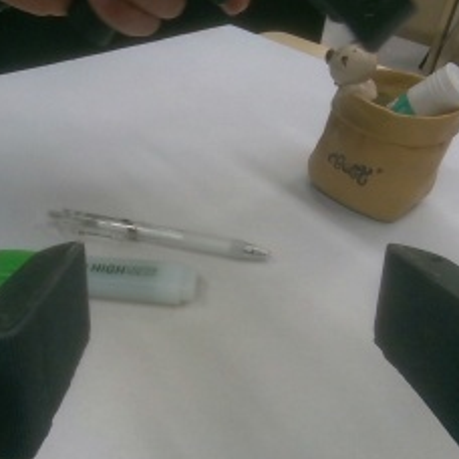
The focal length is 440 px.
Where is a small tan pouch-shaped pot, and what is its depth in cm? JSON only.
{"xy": [381, 147], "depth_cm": 26.4}
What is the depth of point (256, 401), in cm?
19.7
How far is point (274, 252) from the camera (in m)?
0.272
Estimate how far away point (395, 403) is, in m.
0.196
